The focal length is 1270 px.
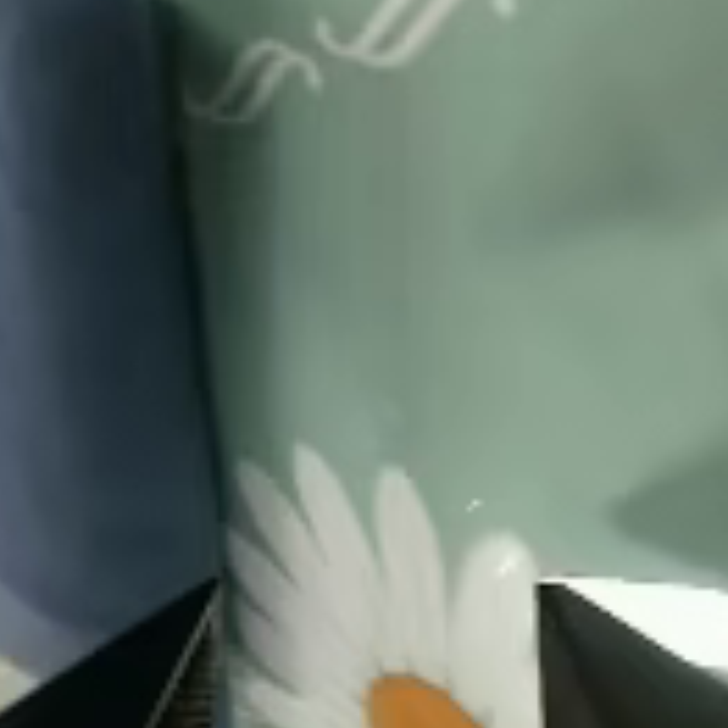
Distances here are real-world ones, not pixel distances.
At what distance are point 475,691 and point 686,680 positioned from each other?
0.060 meters

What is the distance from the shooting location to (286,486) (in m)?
0.223

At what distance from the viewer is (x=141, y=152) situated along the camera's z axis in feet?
0.646

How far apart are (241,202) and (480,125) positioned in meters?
0.055

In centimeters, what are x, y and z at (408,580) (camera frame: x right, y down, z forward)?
(0.7, 3.5, 20.8)

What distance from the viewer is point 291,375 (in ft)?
0.682

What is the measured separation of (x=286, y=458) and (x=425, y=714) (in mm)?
51

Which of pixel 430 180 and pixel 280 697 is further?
pixel 280 697

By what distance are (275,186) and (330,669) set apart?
0.098 m

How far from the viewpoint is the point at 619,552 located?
0.169 metres

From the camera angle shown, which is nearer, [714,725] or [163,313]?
[714,725]

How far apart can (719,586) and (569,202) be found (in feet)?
0.169

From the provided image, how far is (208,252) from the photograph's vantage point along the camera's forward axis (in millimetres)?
212

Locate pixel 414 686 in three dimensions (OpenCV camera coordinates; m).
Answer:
(0.009, 0.056, 0.221)

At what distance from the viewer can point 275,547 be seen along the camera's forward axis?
236 millimetres

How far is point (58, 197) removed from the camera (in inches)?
7.57

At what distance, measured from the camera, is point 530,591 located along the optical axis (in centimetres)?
18.6

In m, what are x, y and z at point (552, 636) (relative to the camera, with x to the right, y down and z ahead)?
(0.027, 0.039, 0.180)

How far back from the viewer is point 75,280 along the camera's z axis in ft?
0.653

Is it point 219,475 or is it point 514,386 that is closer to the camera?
point 514,386
